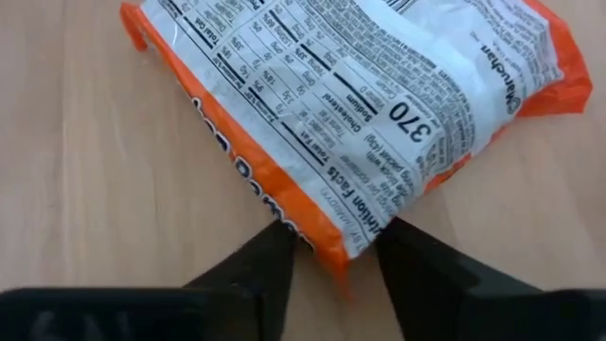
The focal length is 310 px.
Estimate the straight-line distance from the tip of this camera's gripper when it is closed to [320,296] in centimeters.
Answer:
2.6

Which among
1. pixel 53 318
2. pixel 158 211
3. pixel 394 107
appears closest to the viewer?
pixel 53 318

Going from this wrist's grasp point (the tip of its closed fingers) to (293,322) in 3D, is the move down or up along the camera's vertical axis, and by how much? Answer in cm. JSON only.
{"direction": "down", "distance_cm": 2.6}

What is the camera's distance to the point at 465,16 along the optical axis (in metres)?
0.078

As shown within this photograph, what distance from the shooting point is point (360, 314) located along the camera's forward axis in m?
0.091

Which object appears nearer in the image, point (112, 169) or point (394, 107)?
point (394, 107)

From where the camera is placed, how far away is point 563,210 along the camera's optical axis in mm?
100

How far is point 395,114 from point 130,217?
81 millimetres

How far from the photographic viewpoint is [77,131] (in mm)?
97

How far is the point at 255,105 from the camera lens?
75mm

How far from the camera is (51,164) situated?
95 mm

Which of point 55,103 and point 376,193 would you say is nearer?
point 376,193

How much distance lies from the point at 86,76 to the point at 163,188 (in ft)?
0.156

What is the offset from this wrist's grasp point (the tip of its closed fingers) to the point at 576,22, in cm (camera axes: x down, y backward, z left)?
(-7.5, -0.6, -9.2)

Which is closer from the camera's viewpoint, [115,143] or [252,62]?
[252,62]

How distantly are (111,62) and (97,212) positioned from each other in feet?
0.167

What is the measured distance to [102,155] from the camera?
0.316ft

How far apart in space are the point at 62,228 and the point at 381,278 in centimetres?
9.7

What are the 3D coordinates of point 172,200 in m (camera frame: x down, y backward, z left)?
(0.009, -0.094, 0.040)

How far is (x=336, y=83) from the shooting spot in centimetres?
7.4

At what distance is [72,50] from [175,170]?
0.185ft

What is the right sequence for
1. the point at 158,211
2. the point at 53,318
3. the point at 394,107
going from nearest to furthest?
1. the point at 53,318
2. the point at 394,107
3. the point at 158,211

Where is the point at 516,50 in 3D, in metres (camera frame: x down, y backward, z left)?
(-0.031, -0.078, -0.055)

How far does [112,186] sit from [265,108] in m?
0.057

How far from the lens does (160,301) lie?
0.035 m

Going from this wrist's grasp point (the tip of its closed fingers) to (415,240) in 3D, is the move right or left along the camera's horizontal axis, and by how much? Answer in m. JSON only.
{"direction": "right", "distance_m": 0.019}

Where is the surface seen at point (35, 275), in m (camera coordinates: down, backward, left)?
(0.030, -0.089, 0.079)
